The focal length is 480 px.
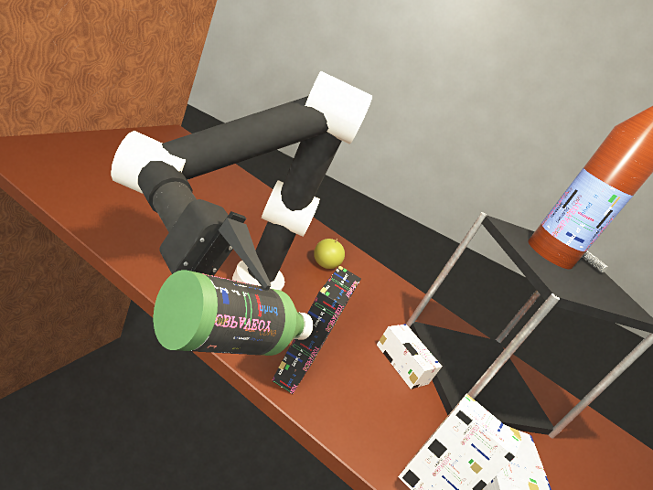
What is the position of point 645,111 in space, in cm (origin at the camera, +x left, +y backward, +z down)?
(-49.3, -74.4, -20.6)

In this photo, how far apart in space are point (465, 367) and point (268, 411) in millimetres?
447

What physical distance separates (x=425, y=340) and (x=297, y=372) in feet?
1.210

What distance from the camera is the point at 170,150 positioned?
2.047ft

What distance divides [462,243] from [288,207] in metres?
0.359

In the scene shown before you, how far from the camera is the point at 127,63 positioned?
1139mm

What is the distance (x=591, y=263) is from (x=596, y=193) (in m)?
0.189

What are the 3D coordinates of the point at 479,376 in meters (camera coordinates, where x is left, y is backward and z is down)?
(-0.310, -0.970, 0.266)

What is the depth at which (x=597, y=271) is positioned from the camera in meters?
0.908

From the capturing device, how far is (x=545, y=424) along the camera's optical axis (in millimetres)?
929

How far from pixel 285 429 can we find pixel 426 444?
0.207 meters

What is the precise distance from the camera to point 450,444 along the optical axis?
0.639m

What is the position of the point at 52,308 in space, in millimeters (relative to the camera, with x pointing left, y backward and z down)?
(827, -1425, 192)

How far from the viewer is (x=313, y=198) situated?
81.1 centimetres

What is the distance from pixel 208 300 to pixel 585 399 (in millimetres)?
791

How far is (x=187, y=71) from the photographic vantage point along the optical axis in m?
1.323

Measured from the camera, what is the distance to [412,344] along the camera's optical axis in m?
0.899

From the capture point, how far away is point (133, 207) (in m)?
0.972
